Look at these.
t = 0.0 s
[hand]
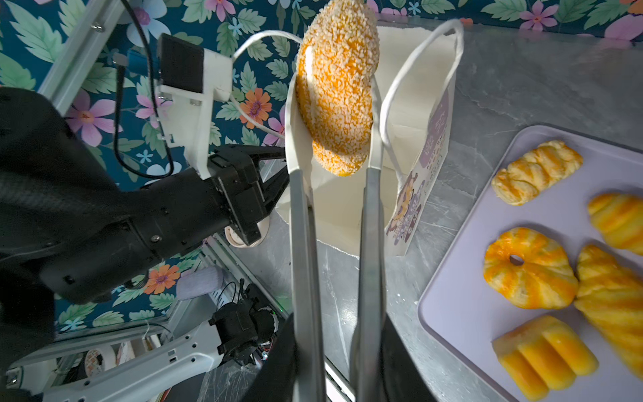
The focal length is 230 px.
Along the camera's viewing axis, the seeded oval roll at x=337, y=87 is 13.9 cm out.
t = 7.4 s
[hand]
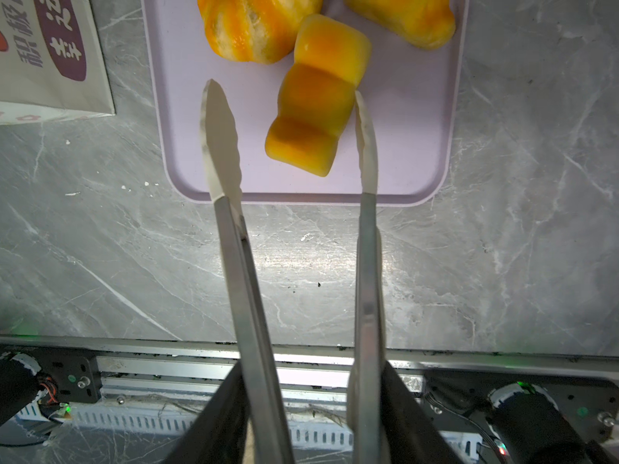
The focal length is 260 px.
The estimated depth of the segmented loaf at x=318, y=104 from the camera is 16.9 cm.
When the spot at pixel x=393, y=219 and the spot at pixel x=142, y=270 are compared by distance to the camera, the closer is the spot at pixel x=393, y=219.
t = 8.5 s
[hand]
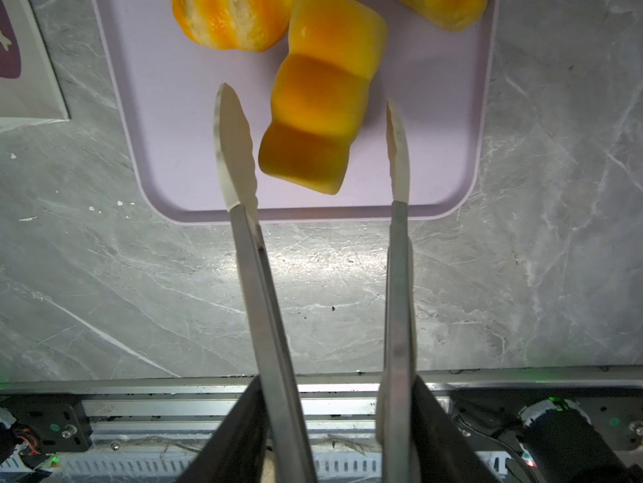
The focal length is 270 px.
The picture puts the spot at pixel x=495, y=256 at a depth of 23.4 cm.
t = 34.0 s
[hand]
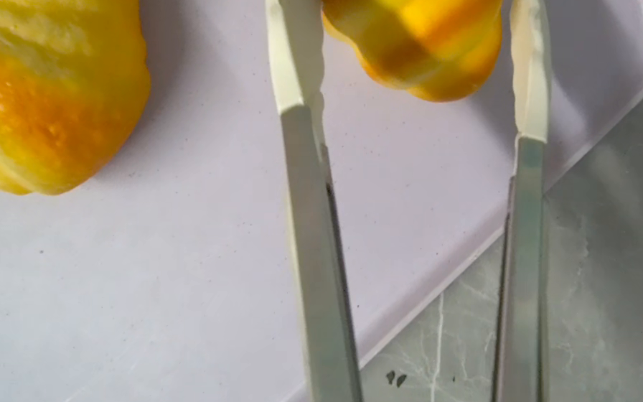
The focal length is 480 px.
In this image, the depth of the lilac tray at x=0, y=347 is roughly 21.6 cm.
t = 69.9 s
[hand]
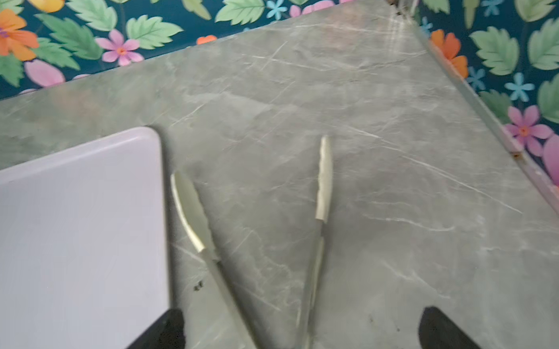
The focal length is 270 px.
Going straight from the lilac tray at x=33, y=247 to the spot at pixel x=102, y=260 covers 8.4 cm.
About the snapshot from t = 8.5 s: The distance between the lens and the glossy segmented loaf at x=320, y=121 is 13.9 cm.
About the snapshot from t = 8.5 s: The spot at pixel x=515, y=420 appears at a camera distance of 27.1 cm.
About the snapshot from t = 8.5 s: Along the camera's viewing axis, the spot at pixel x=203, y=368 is 30.1 cm out.
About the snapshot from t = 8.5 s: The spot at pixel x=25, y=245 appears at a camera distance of 26.8 cm.
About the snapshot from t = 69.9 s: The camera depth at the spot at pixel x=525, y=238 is 22.5 cm.
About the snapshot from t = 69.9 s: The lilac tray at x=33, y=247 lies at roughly 30.3 cm from the camera.
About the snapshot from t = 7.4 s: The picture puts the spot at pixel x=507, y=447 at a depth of 25.4 cm.
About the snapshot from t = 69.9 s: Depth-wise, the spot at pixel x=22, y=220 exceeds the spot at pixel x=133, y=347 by 24.7 cm.
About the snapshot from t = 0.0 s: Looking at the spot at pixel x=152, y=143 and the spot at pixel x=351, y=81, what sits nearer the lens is the spot at pixel x=351, y=81.
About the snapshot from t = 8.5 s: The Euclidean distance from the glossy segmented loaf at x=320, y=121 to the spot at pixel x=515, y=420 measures 33.2 cm.
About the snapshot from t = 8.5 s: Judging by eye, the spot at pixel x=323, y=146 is 14.6 cm from the camera.
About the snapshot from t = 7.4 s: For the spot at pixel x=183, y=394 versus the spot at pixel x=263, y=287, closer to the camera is the spot at pixel x=263, y=287.
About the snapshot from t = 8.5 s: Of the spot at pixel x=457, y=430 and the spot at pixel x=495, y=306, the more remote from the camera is the spot at pixel x=495, y=306.
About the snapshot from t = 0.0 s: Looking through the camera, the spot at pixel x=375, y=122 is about 13.4 cm away.
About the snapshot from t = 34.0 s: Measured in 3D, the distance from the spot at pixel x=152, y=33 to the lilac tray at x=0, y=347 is 12.8 cm.
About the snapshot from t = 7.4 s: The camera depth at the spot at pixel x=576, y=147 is 22.7 cm.
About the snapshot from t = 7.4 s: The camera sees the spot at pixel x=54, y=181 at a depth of 28.6 cm.
